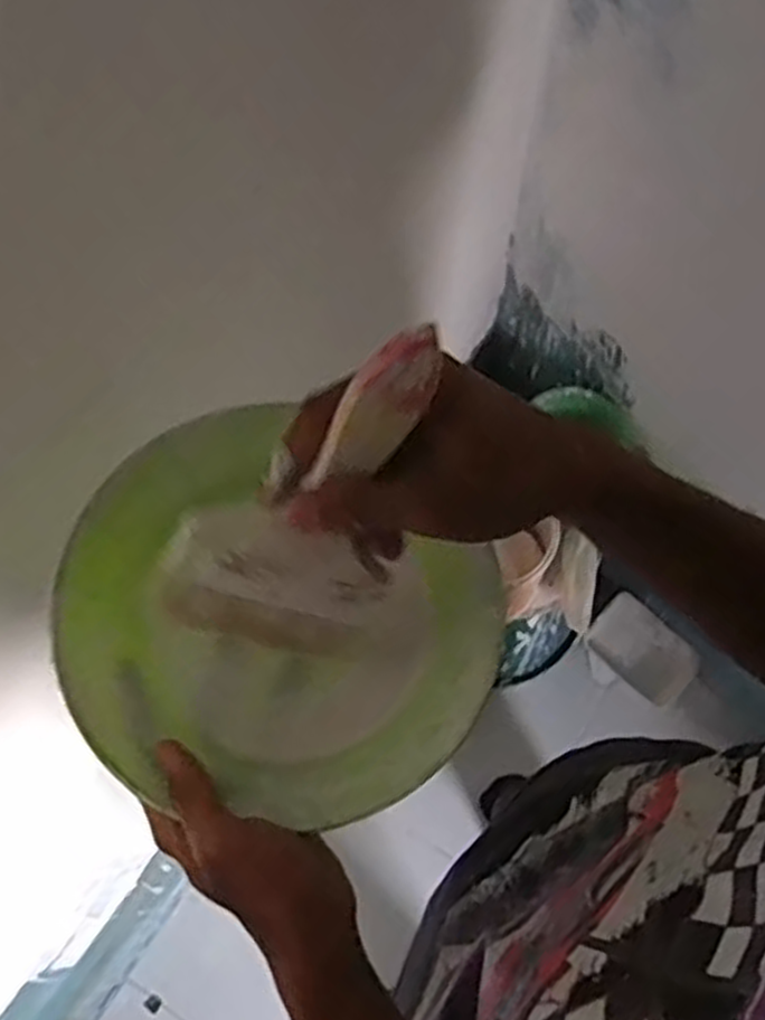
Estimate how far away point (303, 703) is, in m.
0.419
